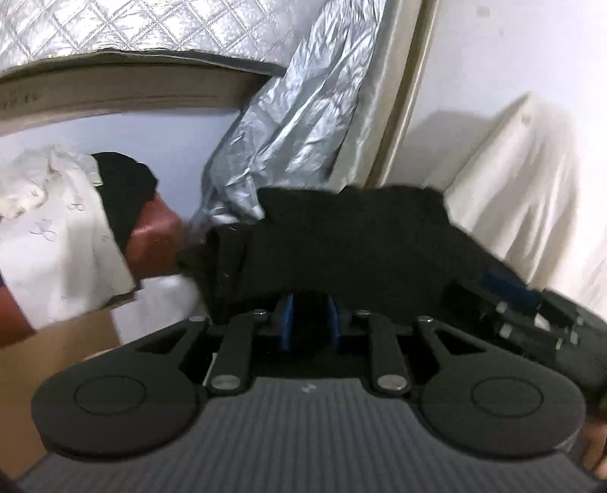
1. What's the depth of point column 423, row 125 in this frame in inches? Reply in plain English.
The estimated depth of point column 423, row 125 from the camera is 39.9 in.
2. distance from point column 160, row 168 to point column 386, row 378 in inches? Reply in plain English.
From point column 160, row 168 to point column 386, row 378 it is 28.3 in.
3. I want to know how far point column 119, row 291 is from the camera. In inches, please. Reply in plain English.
The depth at point column 119, row 291 is 13.3 in.
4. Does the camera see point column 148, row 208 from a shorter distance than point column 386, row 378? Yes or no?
no
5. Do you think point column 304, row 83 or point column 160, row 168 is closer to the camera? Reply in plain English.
Comparing point column 304, row 83 with point column 160, row 168, the nearer to the camera is point column 160, row 168.
